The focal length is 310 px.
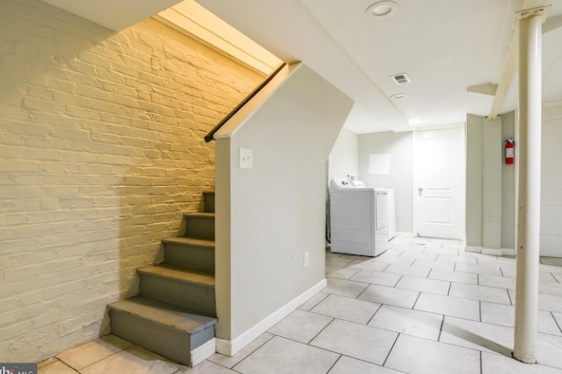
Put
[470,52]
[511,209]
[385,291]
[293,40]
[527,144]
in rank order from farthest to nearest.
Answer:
[511,209], [385,291], [470,52], [293,40], [527,144]

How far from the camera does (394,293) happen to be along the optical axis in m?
2.99

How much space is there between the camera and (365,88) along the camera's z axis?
3.32 m

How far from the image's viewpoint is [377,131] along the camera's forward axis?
6.41m

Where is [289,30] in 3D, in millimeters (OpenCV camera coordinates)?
(50, -1018, 1999)

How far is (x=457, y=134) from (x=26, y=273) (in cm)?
647

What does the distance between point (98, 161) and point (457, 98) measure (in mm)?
4088

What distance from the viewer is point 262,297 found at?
2.22 meters

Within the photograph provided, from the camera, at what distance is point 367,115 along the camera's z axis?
192 inches

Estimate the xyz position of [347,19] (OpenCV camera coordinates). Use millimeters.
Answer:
(430, -1082, 1987)

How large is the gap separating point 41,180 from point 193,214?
115cm

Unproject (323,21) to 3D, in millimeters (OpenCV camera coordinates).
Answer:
(271, -1073, 1991)

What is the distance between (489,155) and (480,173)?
0.95 ft

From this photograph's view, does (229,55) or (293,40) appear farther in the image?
(229,55)

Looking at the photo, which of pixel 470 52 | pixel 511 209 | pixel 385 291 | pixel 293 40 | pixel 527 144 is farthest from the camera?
pixel 511 209

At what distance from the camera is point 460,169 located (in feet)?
19.1

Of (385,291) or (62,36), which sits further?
(385,291)

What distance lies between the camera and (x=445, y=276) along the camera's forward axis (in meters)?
3.55

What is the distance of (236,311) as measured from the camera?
1962 millimetres

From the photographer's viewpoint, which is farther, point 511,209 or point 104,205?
point 511,209

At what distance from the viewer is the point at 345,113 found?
3.41 m

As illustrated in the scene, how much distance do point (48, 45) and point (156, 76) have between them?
0.74 m

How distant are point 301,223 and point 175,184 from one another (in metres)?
1.15
